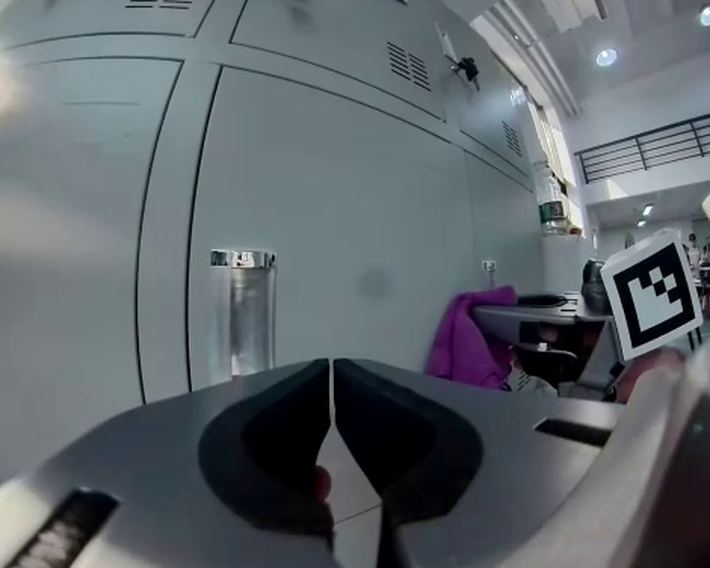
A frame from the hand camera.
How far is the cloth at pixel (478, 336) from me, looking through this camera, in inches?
I'd estimate 8.2in.
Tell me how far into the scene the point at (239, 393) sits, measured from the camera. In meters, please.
Depth: 0.069m.
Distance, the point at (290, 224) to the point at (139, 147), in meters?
Close to 0.117m.
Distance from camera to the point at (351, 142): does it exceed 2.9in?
Yes
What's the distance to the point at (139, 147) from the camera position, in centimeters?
The depth is 9.1cm.
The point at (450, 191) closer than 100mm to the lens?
No
